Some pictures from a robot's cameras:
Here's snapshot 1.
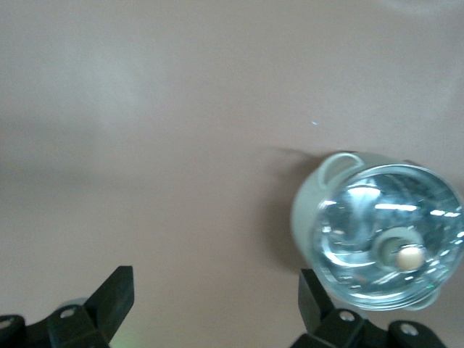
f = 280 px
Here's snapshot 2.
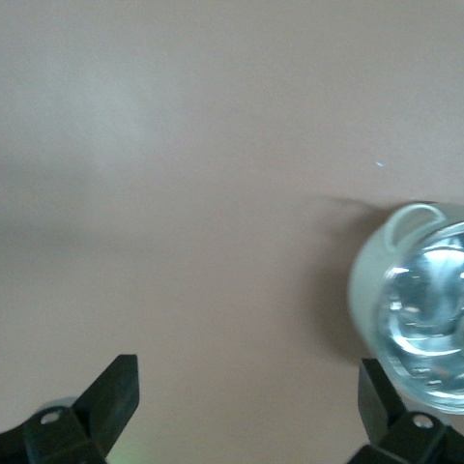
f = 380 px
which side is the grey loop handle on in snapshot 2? right
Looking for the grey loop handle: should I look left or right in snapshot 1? right
